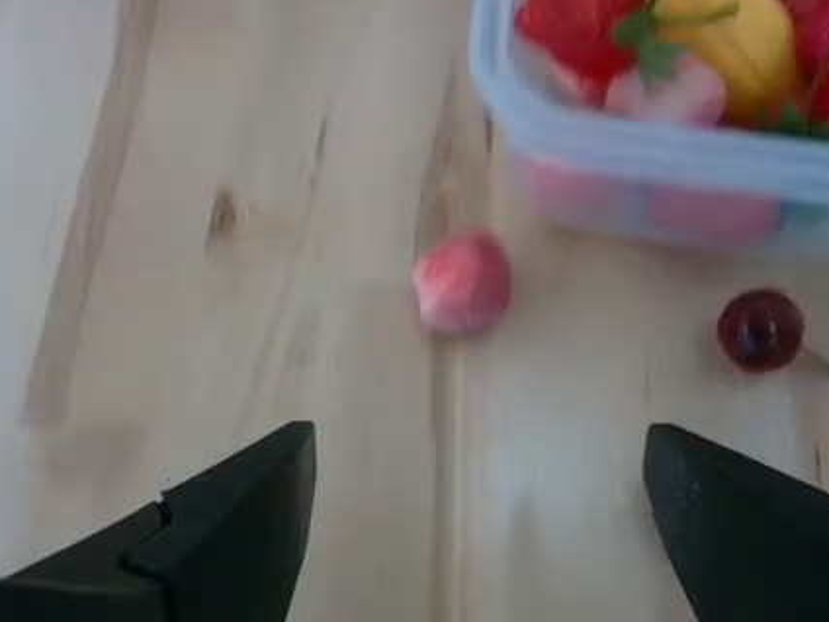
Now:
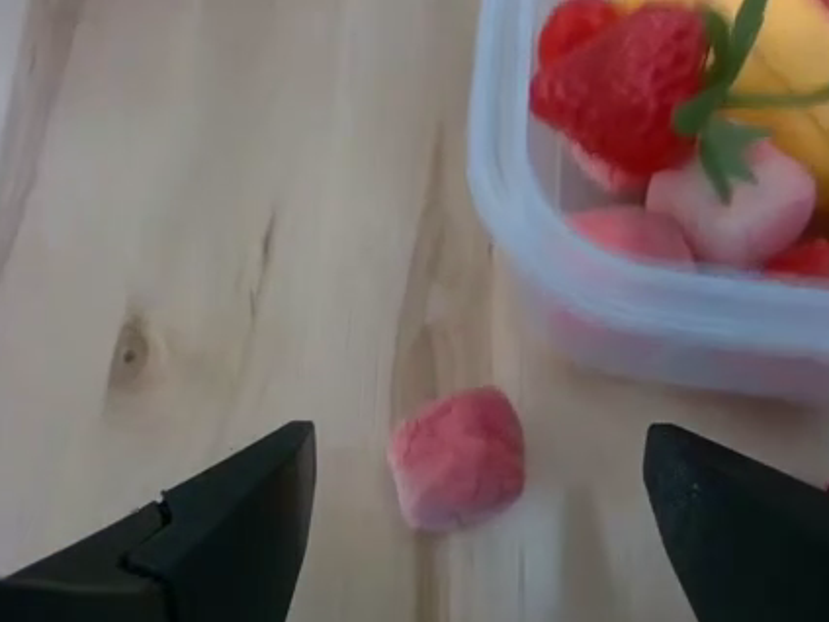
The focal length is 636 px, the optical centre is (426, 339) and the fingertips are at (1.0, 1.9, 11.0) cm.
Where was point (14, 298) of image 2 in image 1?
[135, 175]
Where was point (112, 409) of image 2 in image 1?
[214, 254]
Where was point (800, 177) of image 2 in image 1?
[714, 79]
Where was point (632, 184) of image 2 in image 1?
[595, 90]
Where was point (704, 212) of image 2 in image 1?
[642, 105]
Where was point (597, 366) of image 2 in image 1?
[569, 226]
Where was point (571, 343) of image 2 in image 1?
[549, 206]
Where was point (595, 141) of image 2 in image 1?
[562, 53]
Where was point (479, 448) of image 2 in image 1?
[478, 264]
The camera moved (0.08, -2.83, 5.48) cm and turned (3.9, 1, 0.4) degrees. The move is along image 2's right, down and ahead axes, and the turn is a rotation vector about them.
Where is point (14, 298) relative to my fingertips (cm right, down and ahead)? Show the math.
In image 1: (135, 175)
Lens distortion: small
Corrected for the turn = (135, 175) rotated by (-3.9, -1, -0.4) degrees = (125, 221)
Disparity in x = 125 - 14 = 111 px
Pixels from centre = 125 - 426 = -301 px
Depth = (focal length · move right - pixels from centre · move ahead) / disparity = (636 · 0.08 - (-301) · 5.48) / 111 = (50.88 - (-1649.48)) / 111 = 1700.36 / 111 = 15.3 cm
Right of the camera = (x - centre x) · depth / focal length = (14 - 426) · 15.3 / 636 = -9.9 cm
Down from the camera = (y - centre y) · depth / focal length = (298 - 339) · 15.3 / 636 = -1.0 cm
Offset = (right, down, depth) - fingertips = (-9.9, -1.0, 15.3) - (1.0, 1.9, 11.0) = (-10.9, -2.9, 4.3) cm
Is that point where the fingertips would close? no
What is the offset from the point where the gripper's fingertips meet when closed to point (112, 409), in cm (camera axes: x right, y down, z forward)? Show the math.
In image 1: (214, 254)
Lens distortion: small
Corrected for the turn = (214, 254) rotated by (-3.9, -1, -0.4) degrees = (203, 299)
Disparity in y = 299 - 409 = -110 px
Pixels from centre = 299 - 339 = -40 px
Depth = (focal length · move down - pixels from centre · move ahead) / disparity = (636 · (-2.83) - (-40) · 5.48) / (-110) = (-1799.88 - (-219.2)) / (-110) = -1580.68 / (-110) = 14.4 cm
Right of the camera = (x - centre x) · depth / focal length = (112 - 426) · 14.4 / 636 = -7.1 cm
Down from the camera = (y - centre y) · depth / focal length = (409 - 339) · 14.4 / 636 = 1.6 cm
Offset = (right, down, depth) - fingertips = (-7.1, 1.6, 14.4) - (1.0, 1.9, 11.0) = (-8.1, -0.3, 3.4) cm
Is that point where the fingertips would close? no
